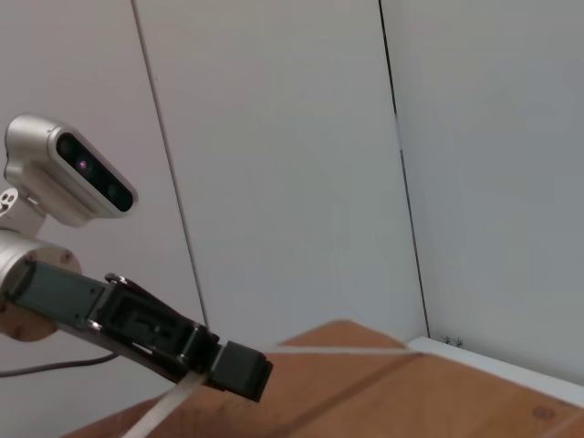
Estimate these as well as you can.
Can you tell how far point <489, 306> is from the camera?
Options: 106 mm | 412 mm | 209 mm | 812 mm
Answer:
812 mm
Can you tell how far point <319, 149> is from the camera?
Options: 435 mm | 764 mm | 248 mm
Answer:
764 mm
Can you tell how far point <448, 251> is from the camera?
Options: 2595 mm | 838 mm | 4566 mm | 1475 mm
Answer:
838 mm
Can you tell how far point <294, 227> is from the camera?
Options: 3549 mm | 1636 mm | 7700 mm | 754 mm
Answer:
754 mm
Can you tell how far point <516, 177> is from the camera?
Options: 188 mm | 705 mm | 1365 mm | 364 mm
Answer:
705 mm
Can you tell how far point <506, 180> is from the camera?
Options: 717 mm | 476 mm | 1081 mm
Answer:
717 mm
